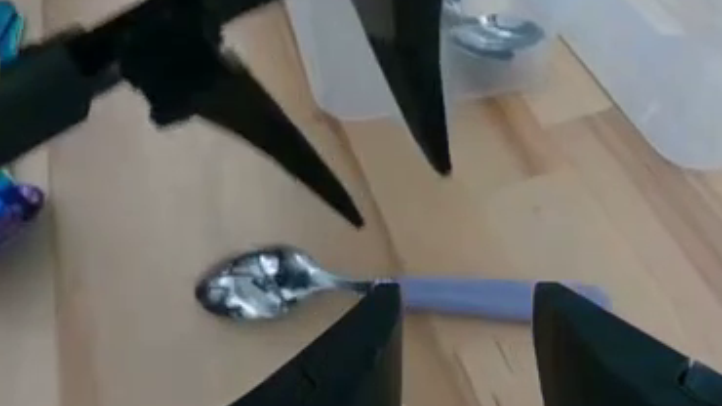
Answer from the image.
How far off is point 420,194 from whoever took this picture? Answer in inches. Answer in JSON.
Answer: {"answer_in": 11.5}
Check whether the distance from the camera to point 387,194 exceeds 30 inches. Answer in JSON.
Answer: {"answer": false}
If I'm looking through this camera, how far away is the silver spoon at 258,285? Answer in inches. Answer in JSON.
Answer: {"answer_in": 10.4}
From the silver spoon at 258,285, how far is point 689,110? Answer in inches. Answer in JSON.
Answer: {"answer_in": 8.0}
